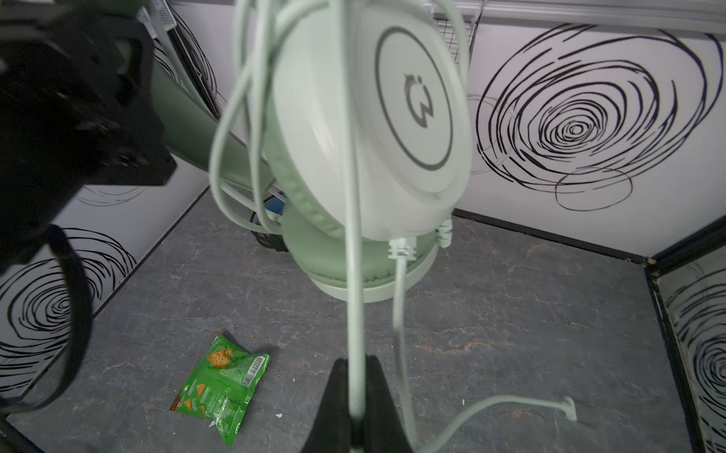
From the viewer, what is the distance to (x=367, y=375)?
81 millimetres

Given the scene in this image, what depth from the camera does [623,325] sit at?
19.48 inches

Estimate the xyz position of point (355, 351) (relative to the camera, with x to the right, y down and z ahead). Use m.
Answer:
(0.000, 0.035, 0.076)

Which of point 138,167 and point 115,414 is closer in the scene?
point 138,167

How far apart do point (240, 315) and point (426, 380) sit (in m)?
0.396

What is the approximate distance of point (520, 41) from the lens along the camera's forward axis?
15.73 inches

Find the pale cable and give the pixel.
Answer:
(353, 274)

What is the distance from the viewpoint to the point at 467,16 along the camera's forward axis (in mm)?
371

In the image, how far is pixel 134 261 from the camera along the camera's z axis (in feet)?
2.214

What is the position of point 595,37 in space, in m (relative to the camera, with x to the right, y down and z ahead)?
(0.347, -0.253, 0.365)

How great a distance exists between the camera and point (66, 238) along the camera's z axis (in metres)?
0.121

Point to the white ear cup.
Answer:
(373, 118)

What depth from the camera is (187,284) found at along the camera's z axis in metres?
0.590

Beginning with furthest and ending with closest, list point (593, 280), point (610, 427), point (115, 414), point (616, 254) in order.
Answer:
point (616, 254)
point (593, 280)
point (115, 414)
point (610, 427)

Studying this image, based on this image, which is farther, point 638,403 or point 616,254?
point 616,254

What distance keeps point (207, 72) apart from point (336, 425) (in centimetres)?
86.7

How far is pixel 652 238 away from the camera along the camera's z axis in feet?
1.799

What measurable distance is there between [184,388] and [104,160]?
19.02 inches

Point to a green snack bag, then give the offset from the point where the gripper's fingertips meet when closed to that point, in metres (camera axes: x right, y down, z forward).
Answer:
(222, 386), offset (-0.223, 0.205, 0.334)

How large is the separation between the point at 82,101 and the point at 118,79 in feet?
0.052
